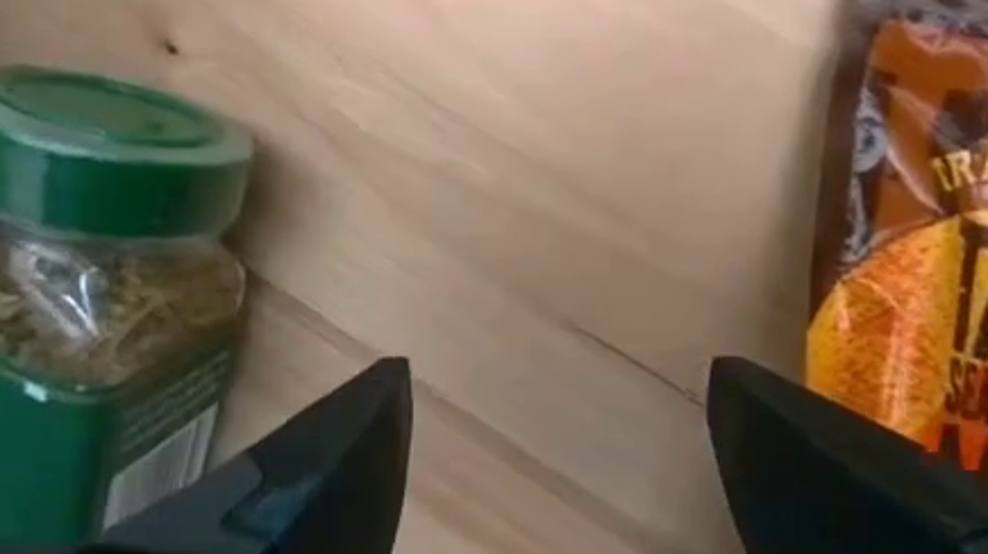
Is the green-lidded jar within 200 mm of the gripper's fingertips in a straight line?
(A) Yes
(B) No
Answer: (A)
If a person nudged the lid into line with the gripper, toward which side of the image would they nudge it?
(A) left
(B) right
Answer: (B)
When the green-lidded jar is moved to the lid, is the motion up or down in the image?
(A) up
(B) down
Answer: (A)
